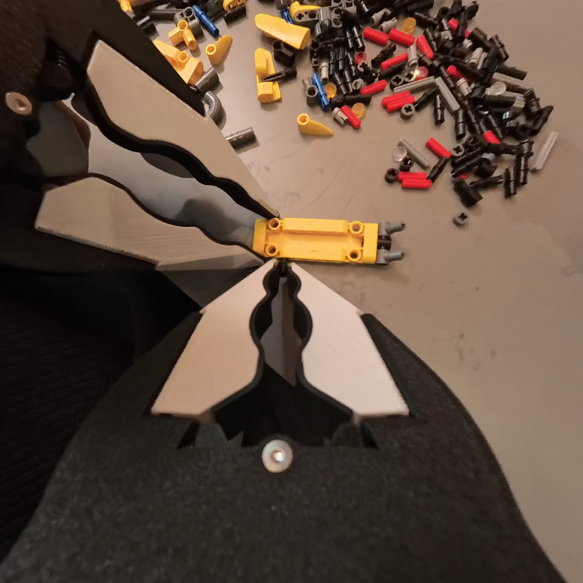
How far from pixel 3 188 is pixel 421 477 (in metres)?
0.14

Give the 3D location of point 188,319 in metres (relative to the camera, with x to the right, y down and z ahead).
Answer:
(-0.037, 0.010, 0.092)

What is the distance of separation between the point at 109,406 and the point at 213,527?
4.0 centimetres

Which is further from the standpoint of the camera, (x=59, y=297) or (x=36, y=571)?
(x=59, y=297)

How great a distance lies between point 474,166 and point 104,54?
0.18m

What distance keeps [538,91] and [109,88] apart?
0.23 metres

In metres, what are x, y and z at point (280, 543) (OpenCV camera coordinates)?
(-0.002, 0.040, 0.042)

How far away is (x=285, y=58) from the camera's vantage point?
0.17 meters

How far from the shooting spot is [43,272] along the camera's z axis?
0.606ft

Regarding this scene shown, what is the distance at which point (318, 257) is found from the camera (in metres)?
0.16

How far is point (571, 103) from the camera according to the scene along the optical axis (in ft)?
0.51

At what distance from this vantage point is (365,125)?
0.548 feet

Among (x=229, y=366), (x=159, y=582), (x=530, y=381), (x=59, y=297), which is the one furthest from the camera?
(x=59, y=297)

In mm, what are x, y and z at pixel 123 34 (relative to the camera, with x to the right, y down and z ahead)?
(-60, -92, 92)

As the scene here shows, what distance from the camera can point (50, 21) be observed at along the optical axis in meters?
0.08

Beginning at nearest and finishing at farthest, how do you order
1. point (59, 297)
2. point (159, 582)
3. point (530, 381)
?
point (159, 582)
point (530, 381)
point (59, 297)

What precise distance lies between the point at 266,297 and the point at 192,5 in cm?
22.5

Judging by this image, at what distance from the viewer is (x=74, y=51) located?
0.08m

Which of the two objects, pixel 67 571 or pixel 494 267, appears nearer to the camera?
pixel 67 571

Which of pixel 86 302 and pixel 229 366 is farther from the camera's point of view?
pixel 86 302

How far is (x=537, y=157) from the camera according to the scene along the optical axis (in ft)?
0.50

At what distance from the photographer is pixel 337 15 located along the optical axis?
16.5cm

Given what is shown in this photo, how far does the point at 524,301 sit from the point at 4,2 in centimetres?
24.0
